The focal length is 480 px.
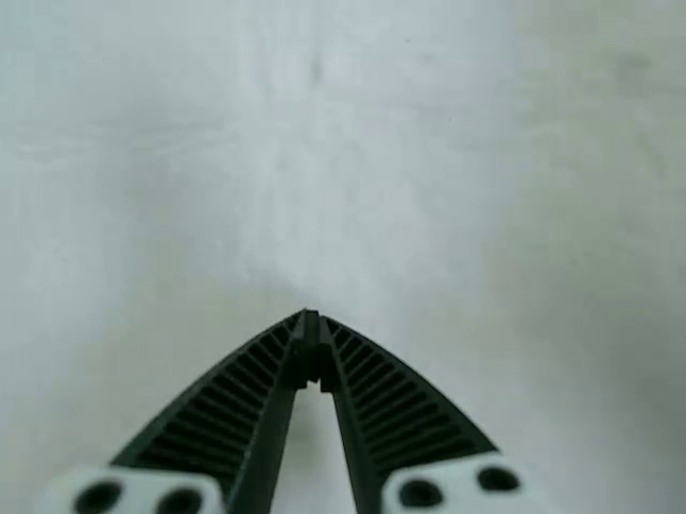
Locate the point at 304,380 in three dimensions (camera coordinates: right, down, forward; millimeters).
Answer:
(-10, 31, 121)

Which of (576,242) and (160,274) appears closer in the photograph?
(576,242)

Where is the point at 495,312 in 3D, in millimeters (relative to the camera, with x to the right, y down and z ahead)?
(43, 16, 138)

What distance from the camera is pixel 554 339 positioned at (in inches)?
5.26

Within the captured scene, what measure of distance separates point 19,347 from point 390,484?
6.22 inches

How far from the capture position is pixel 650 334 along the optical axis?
129 mm

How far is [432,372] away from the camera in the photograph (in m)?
0.14

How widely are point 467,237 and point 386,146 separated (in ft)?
0.13

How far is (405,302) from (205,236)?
2.81 inches

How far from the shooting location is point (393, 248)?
148mm

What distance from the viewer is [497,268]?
0.14 m

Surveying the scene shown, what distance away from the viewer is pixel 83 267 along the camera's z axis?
0.17 metres

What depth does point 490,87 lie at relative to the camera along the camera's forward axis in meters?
0.15

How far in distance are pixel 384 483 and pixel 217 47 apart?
0.16 meters

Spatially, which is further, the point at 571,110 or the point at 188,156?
the point at 188,156

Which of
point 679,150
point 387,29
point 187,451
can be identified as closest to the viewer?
point 187,451

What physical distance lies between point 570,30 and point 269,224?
0.11 meters

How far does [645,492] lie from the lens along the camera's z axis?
0.401 ft

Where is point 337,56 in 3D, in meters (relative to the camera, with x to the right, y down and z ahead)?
(-0.002, -0.067, 0.164)

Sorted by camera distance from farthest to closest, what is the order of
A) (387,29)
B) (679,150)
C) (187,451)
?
1. (387,29)
2. (679,150)
3. (187,451)

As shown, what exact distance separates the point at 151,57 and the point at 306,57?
0.200 feet

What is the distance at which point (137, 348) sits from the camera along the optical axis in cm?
16.3

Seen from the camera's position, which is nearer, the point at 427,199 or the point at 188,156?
the point at 427,199
